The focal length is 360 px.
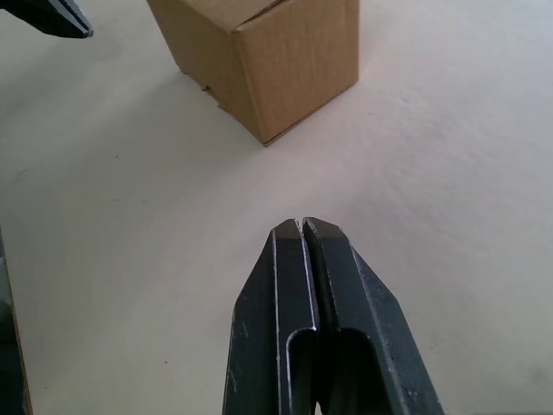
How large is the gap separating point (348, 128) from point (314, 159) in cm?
2.4

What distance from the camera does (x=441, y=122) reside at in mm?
165

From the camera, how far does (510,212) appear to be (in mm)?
135

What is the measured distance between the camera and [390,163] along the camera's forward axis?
0.16 meters

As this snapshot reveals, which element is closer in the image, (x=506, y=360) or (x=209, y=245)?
(x=506, y=360)

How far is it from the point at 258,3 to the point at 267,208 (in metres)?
0.08

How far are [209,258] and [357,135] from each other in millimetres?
91

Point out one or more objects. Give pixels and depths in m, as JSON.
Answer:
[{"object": "box", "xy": [263, 51], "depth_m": 0.144}]

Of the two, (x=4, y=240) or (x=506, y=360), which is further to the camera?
(x=4, y=240)

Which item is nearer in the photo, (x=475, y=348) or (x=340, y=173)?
(x=475, y=348)

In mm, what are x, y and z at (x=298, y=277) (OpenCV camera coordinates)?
(4, 13, 67)

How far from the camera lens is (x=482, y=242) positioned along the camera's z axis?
132 mm

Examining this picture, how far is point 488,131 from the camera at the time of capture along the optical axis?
0.16m

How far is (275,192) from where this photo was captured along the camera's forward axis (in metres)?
0.17

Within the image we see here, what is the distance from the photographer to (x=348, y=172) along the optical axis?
0.16 meters

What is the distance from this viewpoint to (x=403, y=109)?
175mm

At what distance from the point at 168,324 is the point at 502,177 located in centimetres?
14.9

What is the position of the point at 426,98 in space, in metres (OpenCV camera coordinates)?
(0.075, -0.054, 0.175)
